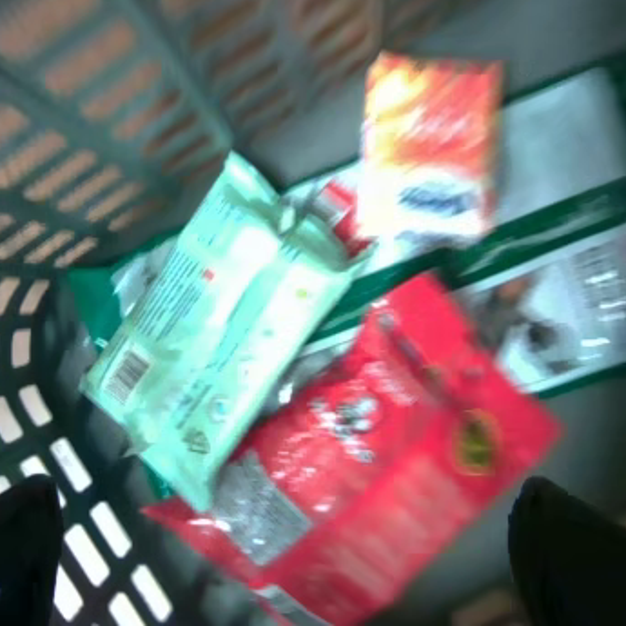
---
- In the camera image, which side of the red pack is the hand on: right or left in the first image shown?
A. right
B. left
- B. left
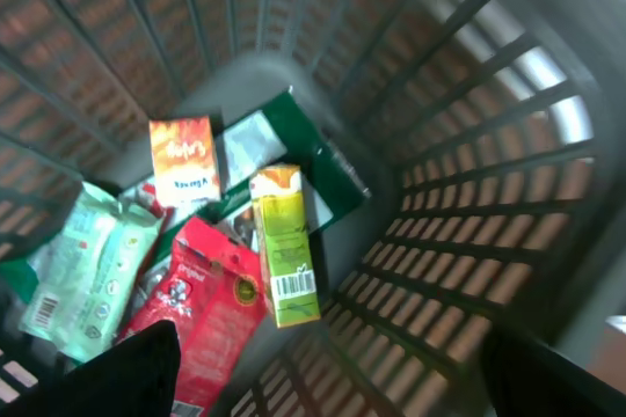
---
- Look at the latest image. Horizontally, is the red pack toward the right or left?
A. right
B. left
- B. left
